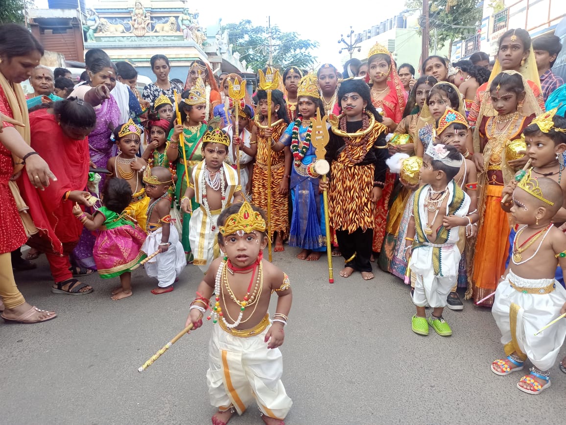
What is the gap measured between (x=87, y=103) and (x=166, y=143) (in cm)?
119

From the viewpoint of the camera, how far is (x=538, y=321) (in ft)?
7.16

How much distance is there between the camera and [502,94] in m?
2.96

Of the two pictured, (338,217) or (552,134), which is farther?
(338,217)

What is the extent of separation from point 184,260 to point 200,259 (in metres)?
0.35

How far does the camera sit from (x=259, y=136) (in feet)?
15.4

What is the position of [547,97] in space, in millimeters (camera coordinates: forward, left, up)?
(3574, -2440, 1061)

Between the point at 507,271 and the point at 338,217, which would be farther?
the point at 338,217

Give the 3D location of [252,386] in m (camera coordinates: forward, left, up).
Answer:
(1.90, 0.15, -0.85)

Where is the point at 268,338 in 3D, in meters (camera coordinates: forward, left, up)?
(1.85, 0.07, -0.60)

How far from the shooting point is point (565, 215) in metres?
2.35

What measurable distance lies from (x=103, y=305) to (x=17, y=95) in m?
1.81

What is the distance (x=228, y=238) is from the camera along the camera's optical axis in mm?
1889

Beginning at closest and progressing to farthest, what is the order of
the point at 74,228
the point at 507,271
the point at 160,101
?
the point at 507,271 → the point at 74,228 → the point at 160,101

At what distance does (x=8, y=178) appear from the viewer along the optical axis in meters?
2.93

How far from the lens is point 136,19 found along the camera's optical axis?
55.2 feet

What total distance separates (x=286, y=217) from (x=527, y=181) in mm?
2888

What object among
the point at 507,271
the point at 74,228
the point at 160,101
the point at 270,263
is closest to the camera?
the point at 270,263

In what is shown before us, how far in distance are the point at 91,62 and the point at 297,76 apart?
243 centimetres

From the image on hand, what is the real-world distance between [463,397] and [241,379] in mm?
1257

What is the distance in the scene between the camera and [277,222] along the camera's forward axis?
15.5 feet

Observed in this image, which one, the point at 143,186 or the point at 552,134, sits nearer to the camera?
the point at 552,134

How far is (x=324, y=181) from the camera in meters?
3.75
